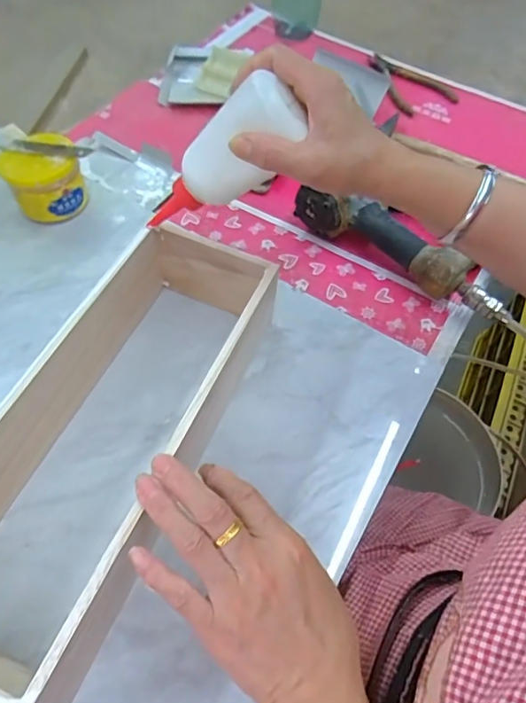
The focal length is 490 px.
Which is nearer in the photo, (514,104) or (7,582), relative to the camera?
(7,582)

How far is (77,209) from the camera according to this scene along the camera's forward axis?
55.3 cm

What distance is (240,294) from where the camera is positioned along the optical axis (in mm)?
473

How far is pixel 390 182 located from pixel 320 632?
0.989ft

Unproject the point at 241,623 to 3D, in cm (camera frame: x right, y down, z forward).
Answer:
(-1.2, 15.3, 28.2)

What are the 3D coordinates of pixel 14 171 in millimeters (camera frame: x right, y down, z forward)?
(-251, -182, 493)

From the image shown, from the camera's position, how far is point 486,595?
0.22 metres

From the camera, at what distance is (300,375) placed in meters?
0.47

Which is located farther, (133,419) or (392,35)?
(392,35)

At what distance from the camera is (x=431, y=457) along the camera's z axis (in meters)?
0.84

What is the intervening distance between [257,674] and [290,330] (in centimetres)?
29.4

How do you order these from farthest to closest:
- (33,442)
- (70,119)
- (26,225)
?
1. (70,119)
2. (26,225)
3. (33,442)

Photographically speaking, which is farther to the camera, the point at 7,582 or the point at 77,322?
the point at 77,322

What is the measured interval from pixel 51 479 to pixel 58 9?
842mm

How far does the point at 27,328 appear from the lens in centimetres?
48.0

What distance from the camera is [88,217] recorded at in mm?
554

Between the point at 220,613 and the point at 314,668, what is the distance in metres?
0.06

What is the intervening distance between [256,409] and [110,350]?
6.01 inches

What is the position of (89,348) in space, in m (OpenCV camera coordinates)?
(-0.161, -0.003, 0.460)

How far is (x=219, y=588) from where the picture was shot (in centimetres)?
28.8

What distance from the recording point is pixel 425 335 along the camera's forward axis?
1.673 feet

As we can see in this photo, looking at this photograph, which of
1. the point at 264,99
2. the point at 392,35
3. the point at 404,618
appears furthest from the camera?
the point at 392,35

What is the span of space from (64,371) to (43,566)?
161 millimetres
